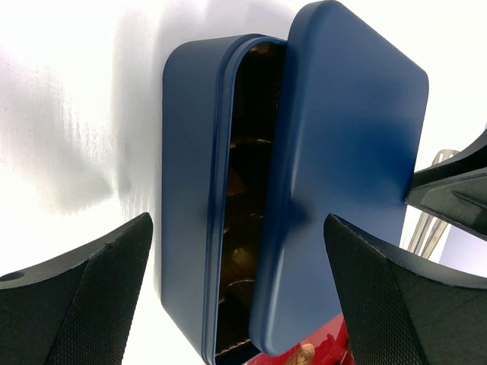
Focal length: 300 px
If air were blown at the lid at (342,175) from the photo's middle outward, which way would the lid at (342,175) be pushed, left or right?
Answer: Right.
For the shortest reach from an image edge to the lid at (342,175), should the arm enter from the left or right edge?
Answer: Right.
